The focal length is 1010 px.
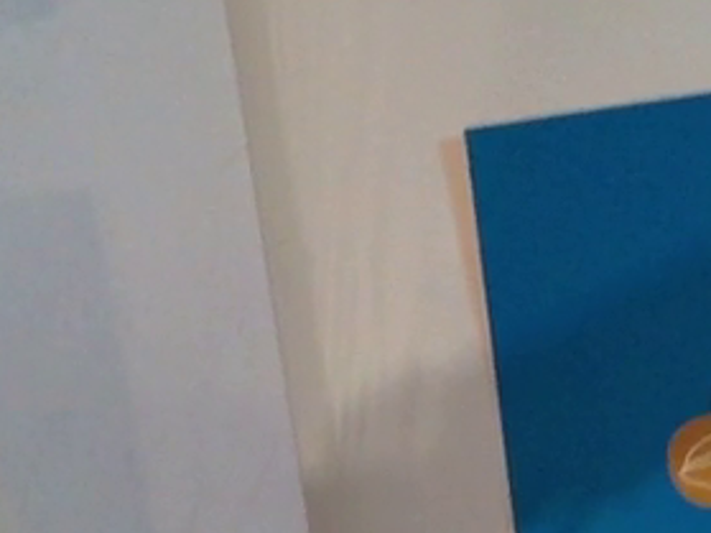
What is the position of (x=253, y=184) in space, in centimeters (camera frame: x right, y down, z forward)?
(-6.0, -4.7, 60.6)

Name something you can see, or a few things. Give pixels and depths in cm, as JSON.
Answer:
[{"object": "cream wall", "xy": [355, 289], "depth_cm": 66.1}]

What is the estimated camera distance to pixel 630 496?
0.647 m

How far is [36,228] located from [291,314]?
344mm

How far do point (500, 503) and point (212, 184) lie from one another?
0.967ft

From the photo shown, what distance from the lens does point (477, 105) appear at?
2.100ft

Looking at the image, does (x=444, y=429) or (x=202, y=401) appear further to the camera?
(x=444, y=429)

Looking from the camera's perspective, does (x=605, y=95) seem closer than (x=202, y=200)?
No

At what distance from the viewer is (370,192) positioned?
654 mm

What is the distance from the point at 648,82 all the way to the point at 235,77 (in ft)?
0.819

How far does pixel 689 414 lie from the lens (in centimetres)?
63.7

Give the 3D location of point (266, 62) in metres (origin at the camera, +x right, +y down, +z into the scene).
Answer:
(-0.056, -0.127, 0.655)

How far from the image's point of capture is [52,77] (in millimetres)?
363

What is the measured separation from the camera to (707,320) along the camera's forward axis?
63.1cm

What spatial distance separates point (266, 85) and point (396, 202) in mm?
111

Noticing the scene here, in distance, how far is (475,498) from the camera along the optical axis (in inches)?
26.09

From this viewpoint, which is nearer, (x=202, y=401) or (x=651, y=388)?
(x=202, y=401)

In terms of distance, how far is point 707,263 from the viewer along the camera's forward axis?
2.063 ft
